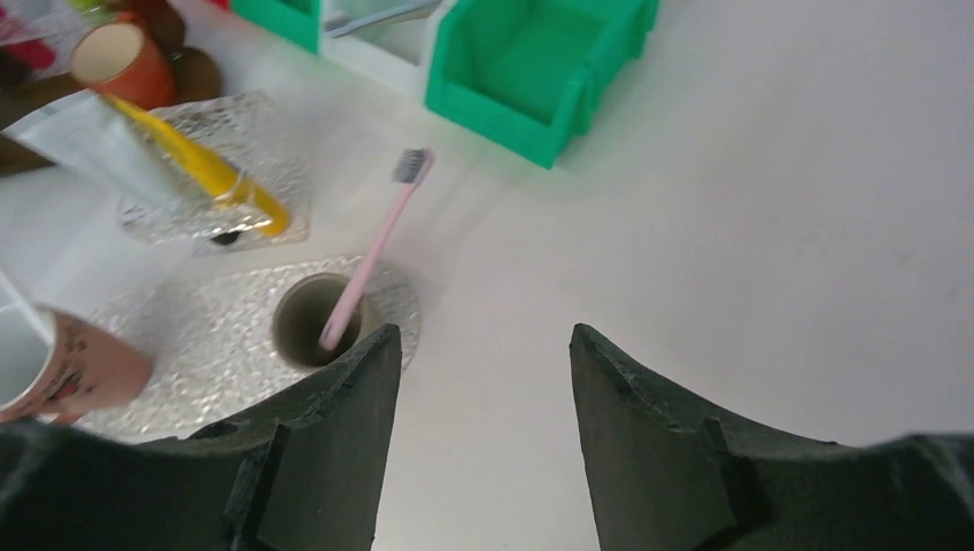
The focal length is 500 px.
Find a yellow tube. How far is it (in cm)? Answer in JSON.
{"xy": [205, 165], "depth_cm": 31.5}
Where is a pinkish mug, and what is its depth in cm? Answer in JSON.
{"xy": [66, 379], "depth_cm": 30.6}
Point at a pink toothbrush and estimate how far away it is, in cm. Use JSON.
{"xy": [417, 160], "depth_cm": 25.2}
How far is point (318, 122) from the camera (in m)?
0.450
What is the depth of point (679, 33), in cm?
43.1
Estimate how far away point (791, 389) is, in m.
0.317
